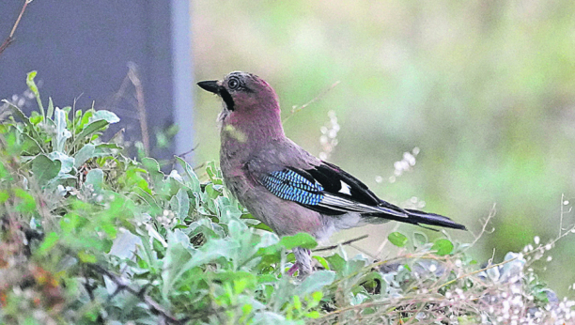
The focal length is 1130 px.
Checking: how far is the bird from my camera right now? 1.24m
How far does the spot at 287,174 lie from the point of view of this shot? 1.24m
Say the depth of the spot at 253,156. 1.26m
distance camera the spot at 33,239 0.89m
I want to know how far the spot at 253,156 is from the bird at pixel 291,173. 0.05m
